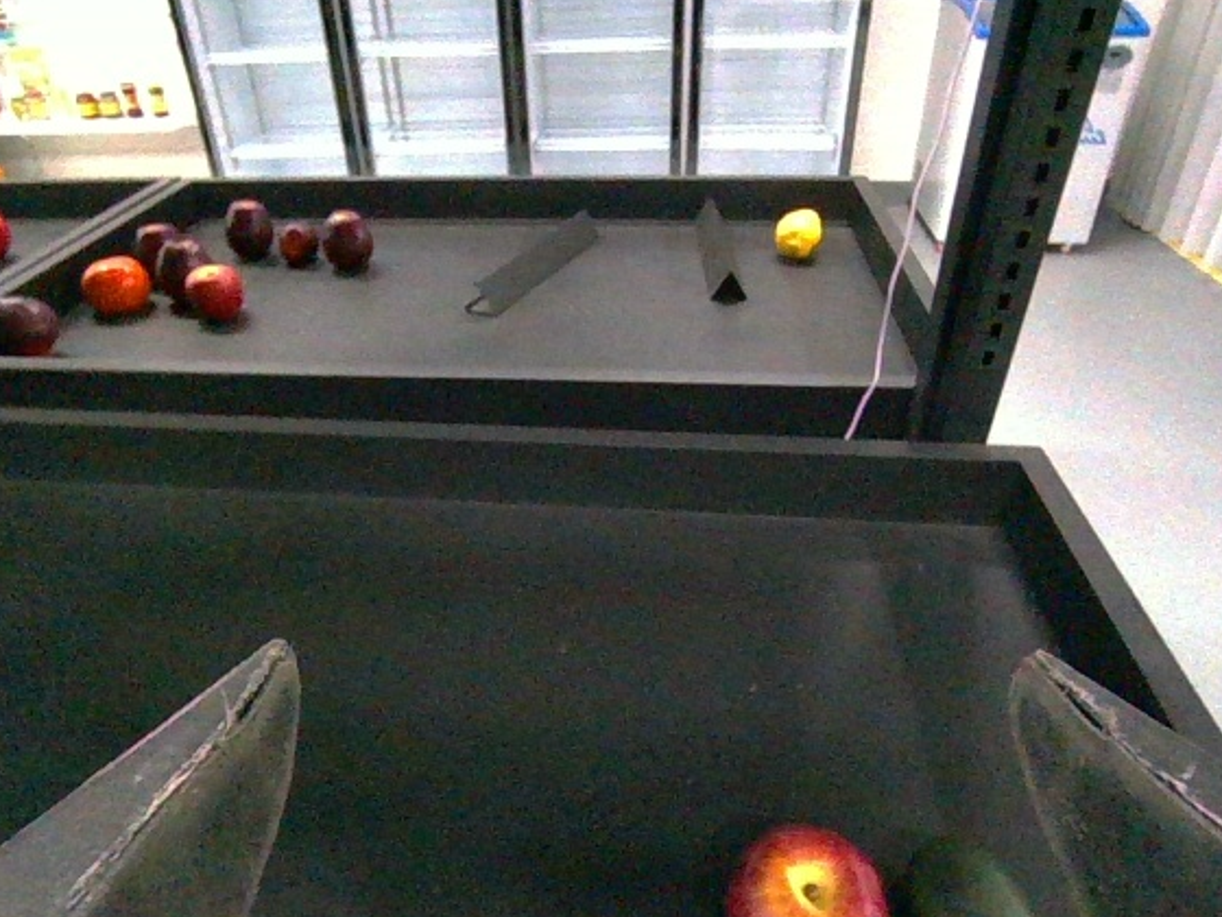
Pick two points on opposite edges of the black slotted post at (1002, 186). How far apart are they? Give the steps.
Real span: about 7.0 cm
Edge pixels: (963, 174), (1056, 203)
Span in pixels = sqrt((1056 - 963)^2 + (203 - 174)^2) = 97 px
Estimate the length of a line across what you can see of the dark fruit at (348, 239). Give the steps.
Real span: about 9.0 cm
Edge pixels: (348, 210), (348, 269)
Span in pixels = 269 - 210 = 59 px
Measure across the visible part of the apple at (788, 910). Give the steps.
Real span: about 7.9 cm
Edge pixels: (727, 910), (889, 910)
Span in pixels = 889 - 727 = 162 px
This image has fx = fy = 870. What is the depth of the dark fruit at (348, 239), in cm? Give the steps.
Depth = focal length * real span / span in pixels = 870 * 9.0 / 59 = 132.7 cm
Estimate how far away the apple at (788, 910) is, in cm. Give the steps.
Depth = focal length * real span / span in pixels = 870 * 7.9 / 162 = 42.4 cm
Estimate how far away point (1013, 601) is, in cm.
69.1
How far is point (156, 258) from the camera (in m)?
1.26
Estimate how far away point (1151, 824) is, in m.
0.08
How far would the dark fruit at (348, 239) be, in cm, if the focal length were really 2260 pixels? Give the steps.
Depth = focal length * real span / span in pixels = 2260 * 9.0 / 59 = 344.7 cm
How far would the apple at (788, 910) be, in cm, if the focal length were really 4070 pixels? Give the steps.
Depth = focal length * real span / span in pixels = 4070 * 7.9 / 162 = 198.5 cm
